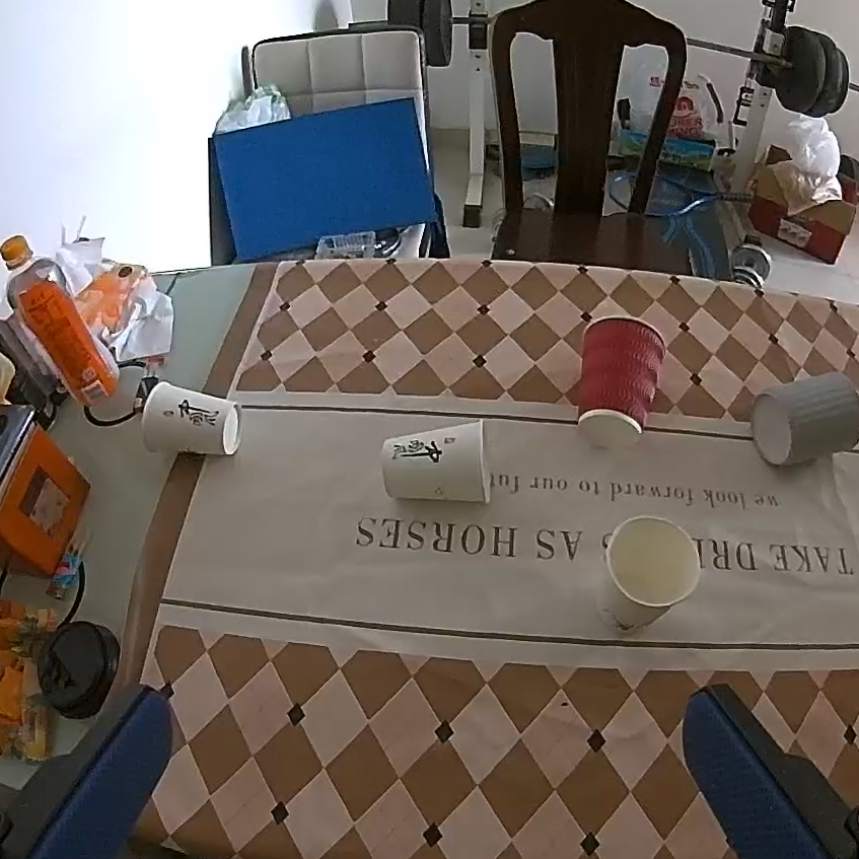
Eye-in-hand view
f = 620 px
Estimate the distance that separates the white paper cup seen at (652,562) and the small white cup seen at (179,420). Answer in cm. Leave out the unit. 45.6
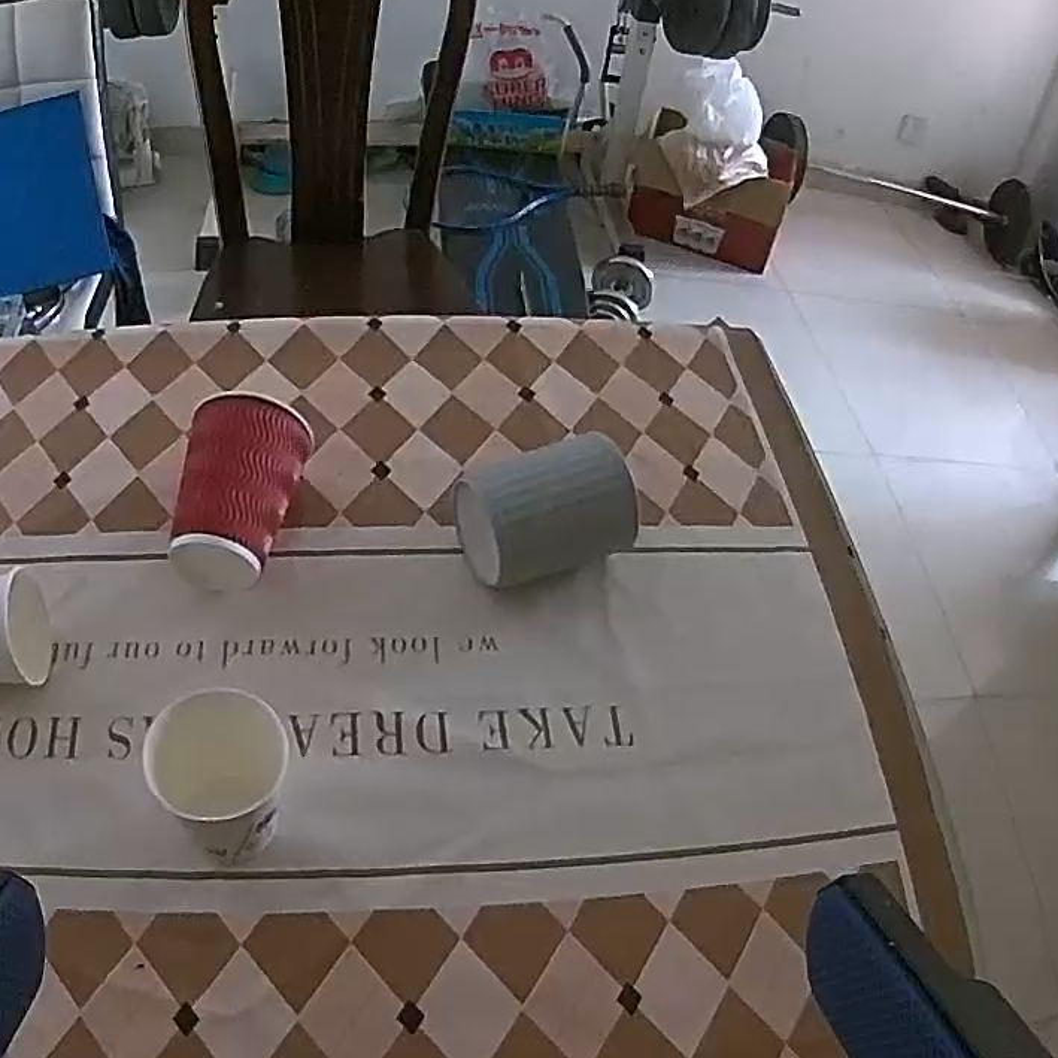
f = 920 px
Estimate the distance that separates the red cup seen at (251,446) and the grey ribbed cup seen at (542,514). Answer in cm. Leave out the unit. 19.4
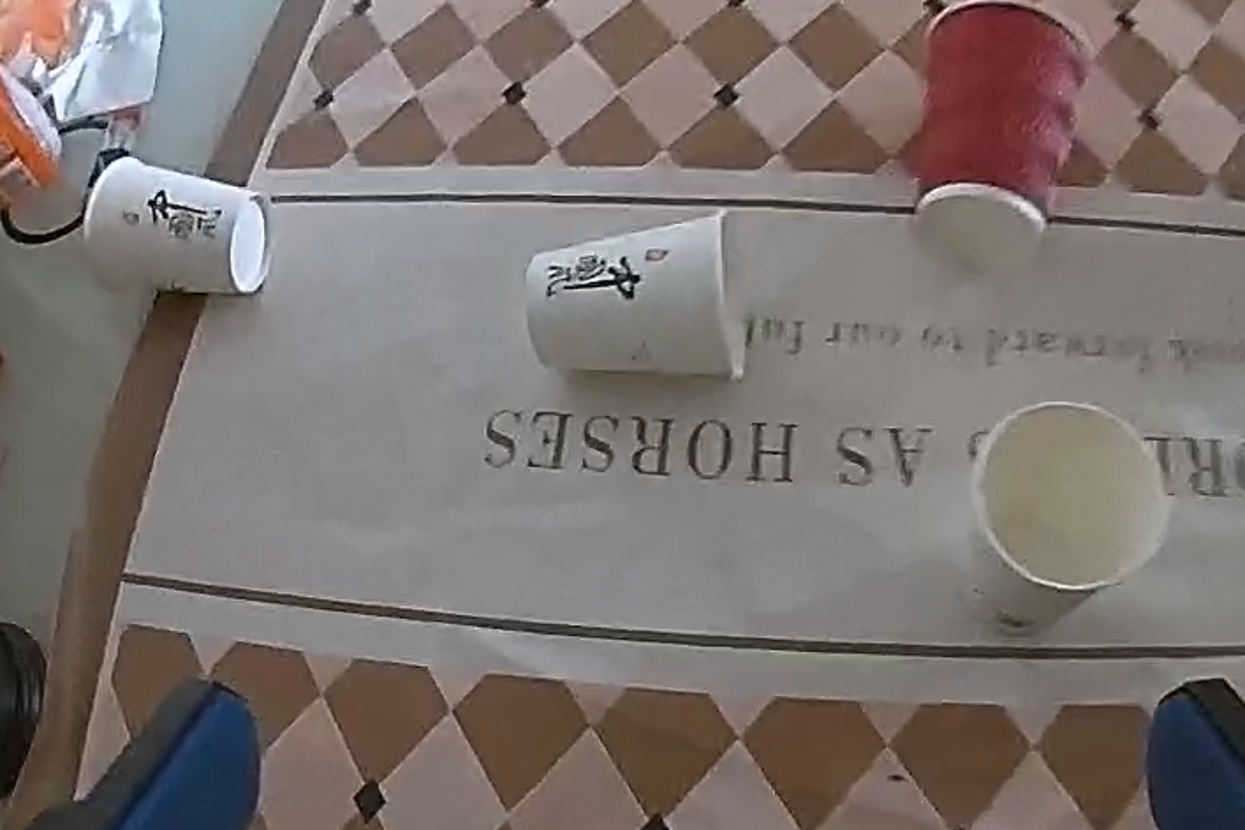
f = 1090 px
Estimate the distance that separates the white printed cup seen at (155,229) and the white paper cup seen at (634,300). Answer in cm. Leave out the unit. 26.1
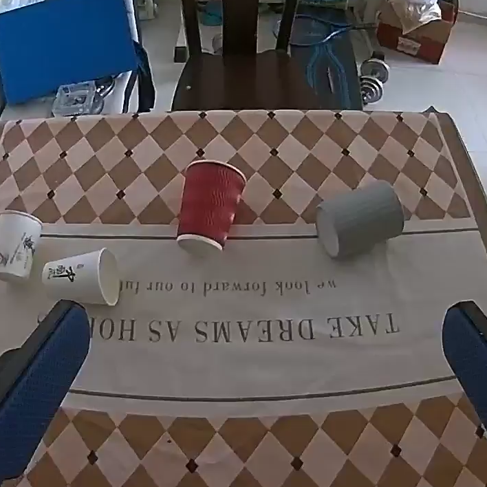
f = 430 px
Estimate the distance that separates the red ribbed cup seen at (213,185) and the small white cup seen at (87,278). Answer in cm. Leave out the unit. 20.7
